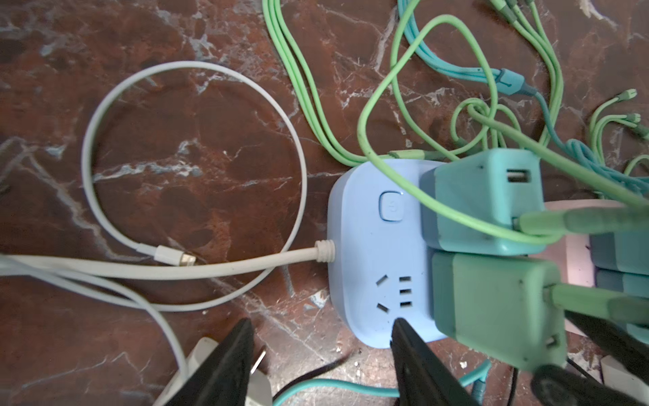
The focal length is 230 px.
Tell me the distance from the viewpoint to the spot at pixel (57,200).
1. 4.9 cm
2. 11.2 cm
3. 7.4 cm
2.
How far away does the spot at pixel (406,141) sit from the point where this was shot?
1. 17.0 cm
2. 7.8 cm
1.
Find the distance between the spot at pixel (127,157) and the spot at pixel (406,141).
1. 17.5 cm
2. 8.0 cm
1.
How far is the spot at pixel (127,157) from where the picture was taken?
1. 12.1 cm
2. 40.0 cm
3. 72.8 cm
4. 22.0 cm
1.
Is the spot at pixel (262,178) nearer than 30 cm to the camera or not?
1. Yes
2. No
1.
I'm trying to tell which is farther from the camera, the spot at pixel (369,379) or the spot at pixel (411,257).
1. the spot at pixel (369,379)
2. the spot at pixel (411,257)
1.
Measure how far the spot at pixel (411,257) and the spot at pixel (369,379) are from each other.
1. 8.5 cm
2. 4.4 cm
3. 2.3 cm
1.
